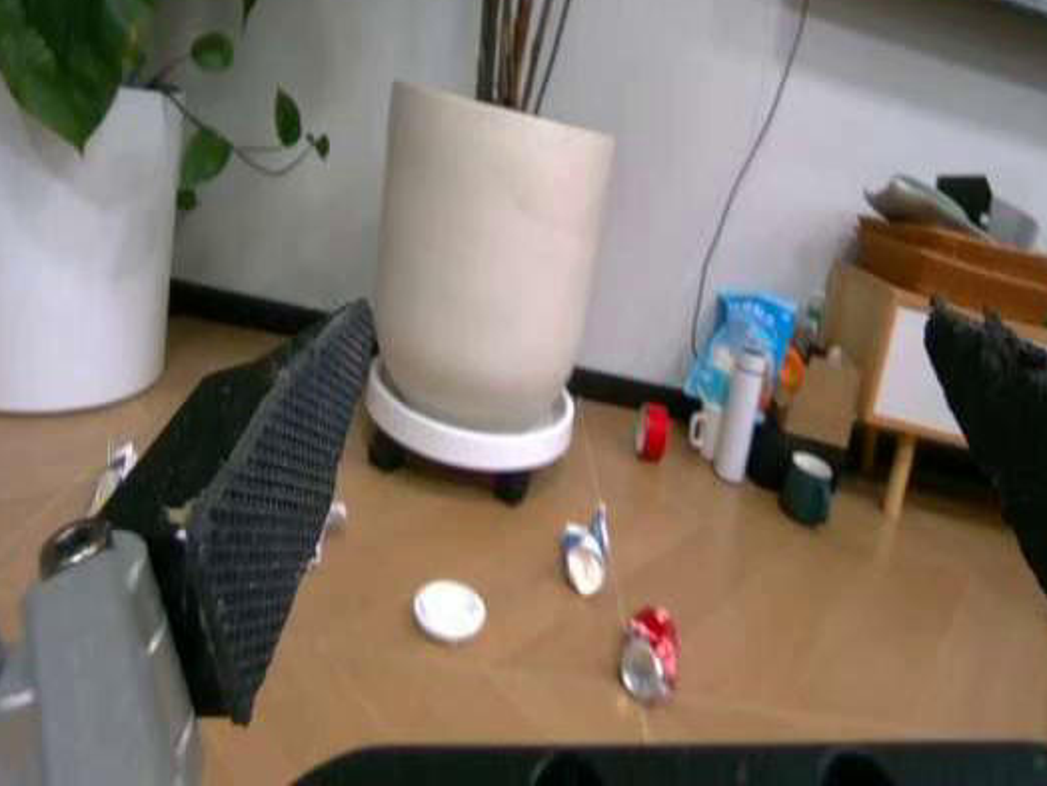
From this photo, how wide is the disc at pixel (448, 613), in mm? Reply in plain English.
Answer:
The true width of the disc at pixel (448, 613) is 96 mm.
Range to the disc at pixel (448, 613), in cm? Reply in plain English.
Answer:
The depth of the disc at pixel (448, 613) is 84.3 cm.
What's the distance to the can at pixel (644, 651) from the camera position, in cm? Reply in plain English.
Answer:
From where the picture was taken, the can at pixel (644, 651) is about 81.5 cm away.
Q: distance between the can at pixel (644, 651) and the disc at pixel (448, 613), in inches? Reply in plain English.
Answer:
The disc at pixel (448, 613) lies at a distance from the can at pixel (644, 651) of about 10.1 in.
